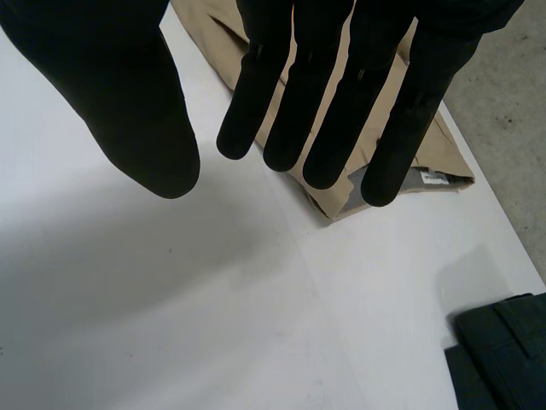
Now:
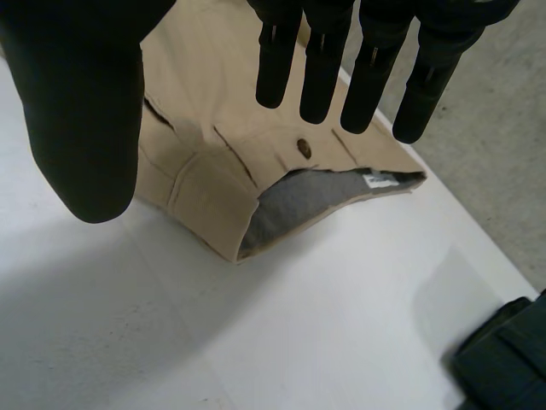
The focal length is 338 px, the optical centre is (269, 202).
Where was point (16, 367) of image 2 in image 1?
[134, 300]
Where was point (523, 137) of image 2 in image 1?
out of view
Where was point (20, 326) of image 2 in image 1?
[135, 274]
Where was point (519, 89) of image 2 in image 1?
out of view
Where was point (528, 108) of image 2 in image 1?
out of view
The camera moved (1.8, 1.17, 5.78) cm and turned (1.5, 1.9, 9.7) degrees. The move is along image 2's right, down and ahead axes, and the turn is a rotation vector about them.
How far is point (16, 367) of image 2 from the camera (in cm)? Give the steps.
Same point in image 1: (134, 300)
Lens distortion: small
Without the rotation = (134, 300) rotated by (-1.5, -1.9, -9.7) degrees = (139, 334)
Shift in x = 139 - 16 = 123 px
Pixels from centre = 139 - 269 = -130 px
Depth = (focal length * move right - pixels from centre * move ahead) / shift = (338 * 1.8 - (-130) * 5.78) / 123 = (608.4 - (-751.4)) / 123 = 1359.8 / 123 = 11.1 cm
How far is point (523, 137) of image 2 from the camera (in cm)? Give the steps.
Same point in image 1: out of view, so can't triangulate
Depth ~ 50.1 cm
